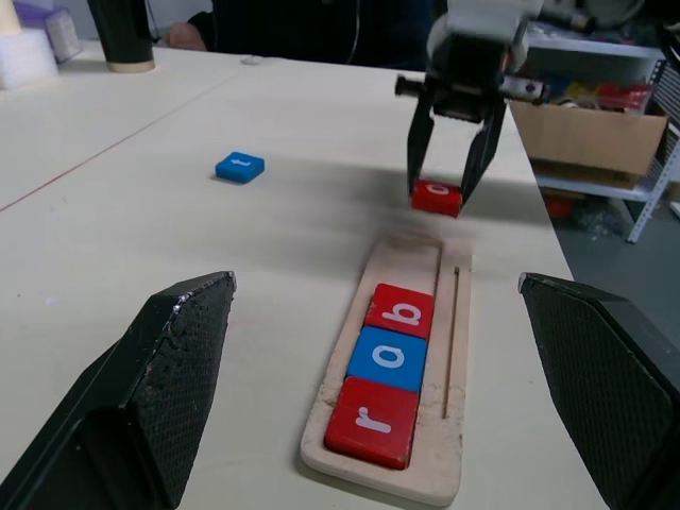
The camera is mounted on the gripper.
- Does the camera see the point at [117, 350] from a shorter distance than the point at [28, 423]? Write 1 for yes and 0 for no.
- 1
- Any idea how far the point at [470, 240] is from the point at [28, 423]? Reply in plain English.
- Around 26 cm, point to point.
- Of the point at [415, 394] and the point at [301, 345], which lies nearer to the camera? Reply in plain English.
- The point at [415, 394] is closest.
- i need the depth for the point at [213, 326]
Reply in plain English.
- Somewhere near 9 cm.
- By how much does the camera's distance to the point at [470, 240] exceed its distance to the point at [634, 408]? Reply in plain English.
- The point at [470, 240] sits 22 cm further back.
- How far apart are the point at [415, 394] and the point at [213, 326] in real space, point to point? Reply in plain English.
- Around 11 cm.
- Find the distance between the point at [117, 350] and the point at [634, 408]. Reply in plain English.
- It's about 8 cm.
